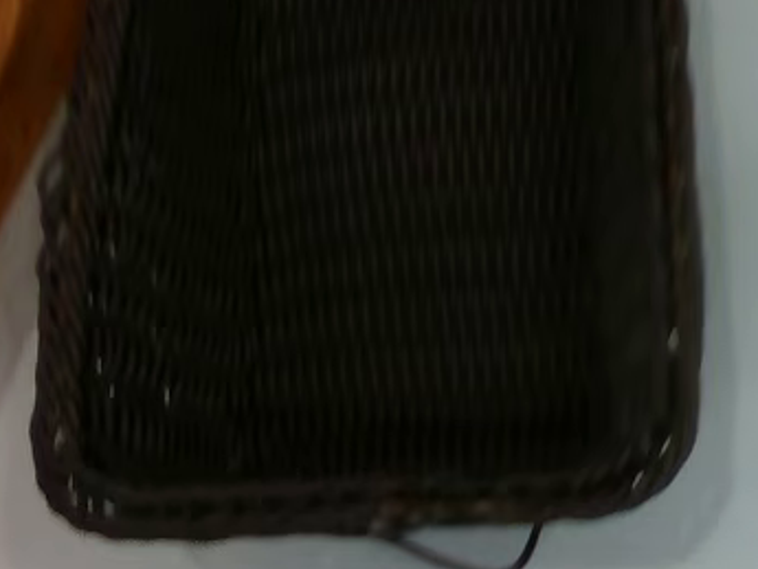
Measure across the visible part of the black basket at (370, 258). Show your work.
Physical span ≈ 20.0 cm
Edge pixels: (60, 151), (693, 151)
Span in the image = 693 - 60 = 633 px
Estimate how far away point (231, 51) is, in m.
0.524
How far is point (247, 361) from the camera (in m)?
0.482
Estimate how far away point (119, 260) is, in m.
0.427
